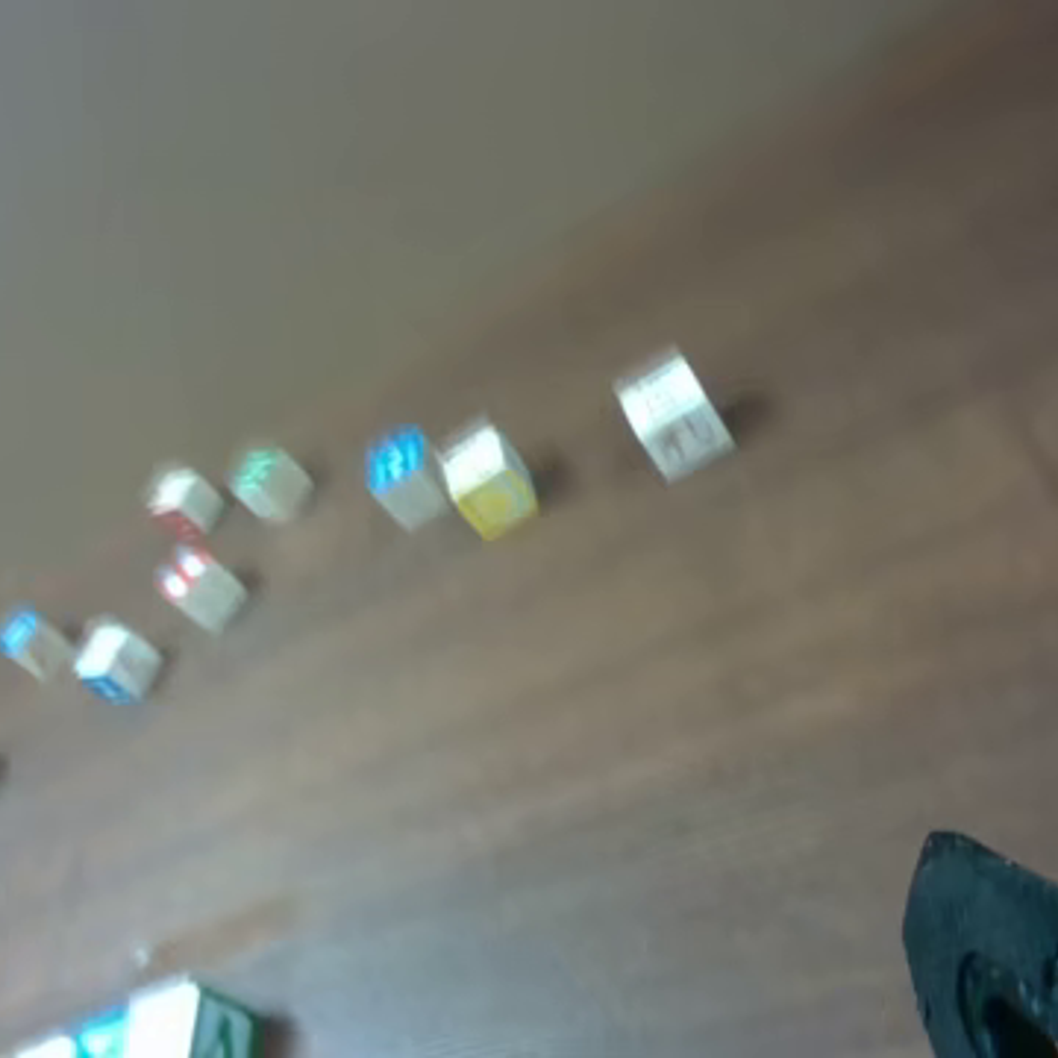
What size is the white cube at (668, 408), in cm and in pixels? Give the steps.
Real span: about 4.5 cm
Edges: (644, 369), (702, 464)
Span in pixels = sqrt((702 - 644)^2 + (464 - 369)^2) = 111 px
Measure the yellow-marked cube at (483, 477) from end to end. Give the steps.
Real span: about 5.0 cm
Edges: (455, 434), (515, 524)
Span in pixels = sqrt((515 - 455)^2 + (524 - 434)^2) = 108 px
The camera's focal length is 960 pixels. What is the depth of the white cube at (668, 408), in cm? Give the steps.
Depth = focal length * real span / span in pixels = 960 * 4.5 / 111 = 38.9 cm
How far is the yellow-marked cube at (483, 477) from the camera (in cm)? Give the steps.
Depth = focal length * real span / span in pixels = 960 * 5.0 / 108 = 44.4 cm
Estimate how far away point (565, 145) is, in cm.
55.7
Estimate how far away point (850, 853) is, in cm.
24.8
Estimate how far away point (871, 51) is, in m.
0.521
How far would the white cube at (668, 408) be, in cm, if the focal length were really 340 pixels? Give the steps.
Depth = focal length * real span / span in pixels = 340 * 4.5 / 111 = 13.8 cm
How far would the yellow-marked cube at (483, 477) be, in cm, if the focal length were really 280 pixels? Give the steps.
Depth = focal length * real span / span in pixels = 280 * 5.0 / 108 = 13.0 cm
